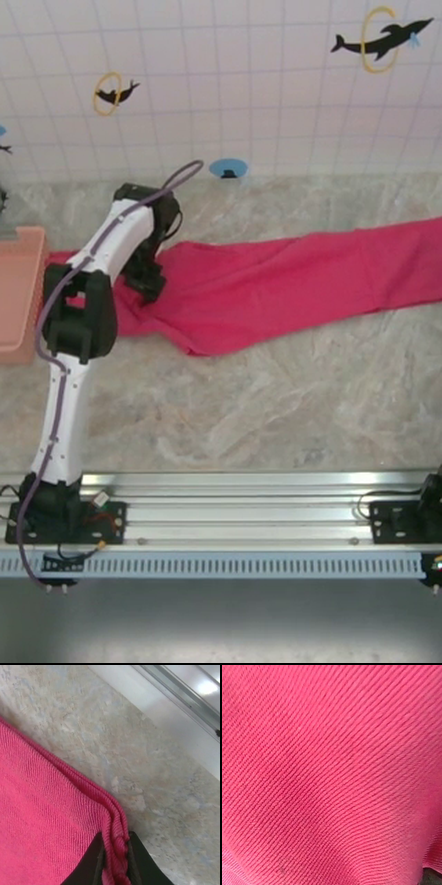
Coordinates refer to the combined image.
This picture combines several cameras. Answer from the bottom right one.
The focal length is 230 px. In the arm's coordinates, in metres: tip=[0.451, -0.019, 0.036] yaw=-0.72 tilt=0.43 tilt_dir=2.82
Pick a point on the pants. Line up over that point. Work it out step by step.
Pants: pixel (312, 778)
Where the gripper would land: (309, 881)
Offset right in the image ≈ -0.001 m
Offset up in the image ≈ 0.045 m
Image right, in the arm's axes = (cos(yaw), sin(yaw)) = (cos(-0.72), sin(-0.72)) = (0.752, -0.659)
Image up, in the arm's axes = (-sin(yaw), cos(yaw)) = (0.659, 0.752)
Move = offset right × image right + offset up × image up = -0.001 × (0.752, -0.659) + 0.045 × (0.659, 0.752) = (0.029, 0.034) m
Target = tip + move = (0.451, -0.019) + (0.029, 0.034) = (0.480, 0.015) m
Distance to move = √(0.029² + 0.034²) = 0.045 m
Lined up already (within 0.02 m)? 0.045 ≥ 0.02, so no
